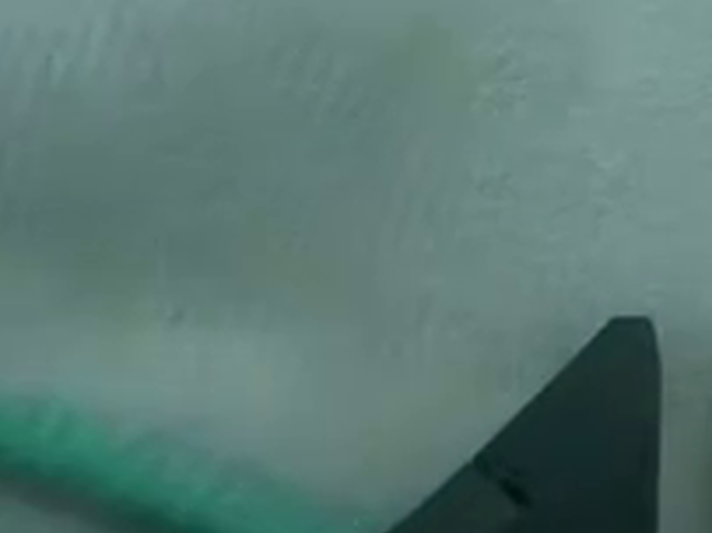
**What's the depth of the spot at (x=306, y=33) in this frame?**
It's roughly 139 millimetres from the lens.

**What's the depth of the spot at (x=696, y=264) in this frame?**
It's roughly 122 millimetres from the lens.

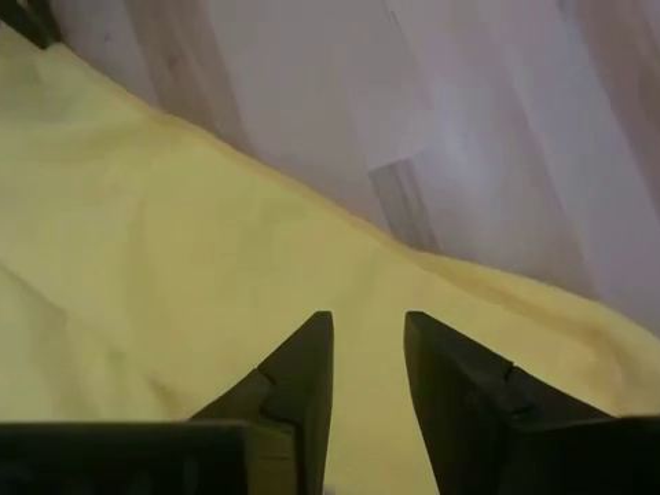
**What's the depth of the spot at (x=252, y=257) in this frame?**
It's roughly 225 millimetres from the lens.

**What's the depth of the spot at (x=470, y=24) in this frame?**
It's roughly 234 millimetres from the lens.

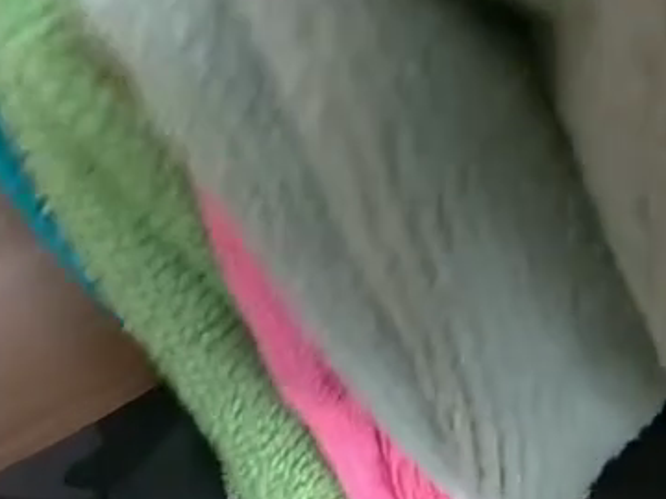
**What's the depth of the spot at (x=80, y=385) in this frame?**
It's roughly 89 millimetres from the lens.

**What's the depth of the spot at (x=272, y=243) in this frame?**
It's roughly 69 millimetres from the lens.

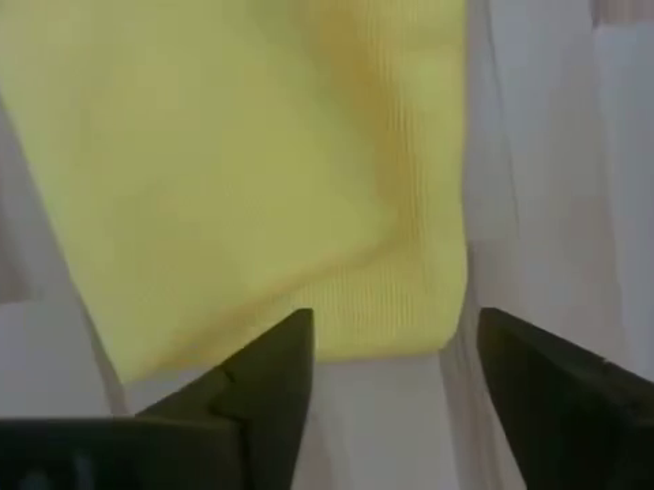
**What's the depth of the spot at (x=290, y=323) in this frame?**
It's roughly 95 millimetres from the lens.

**What's the depth of the spot at (x=552, y=104) in this frame?**
It's roughly 177 millimetres from the lens.

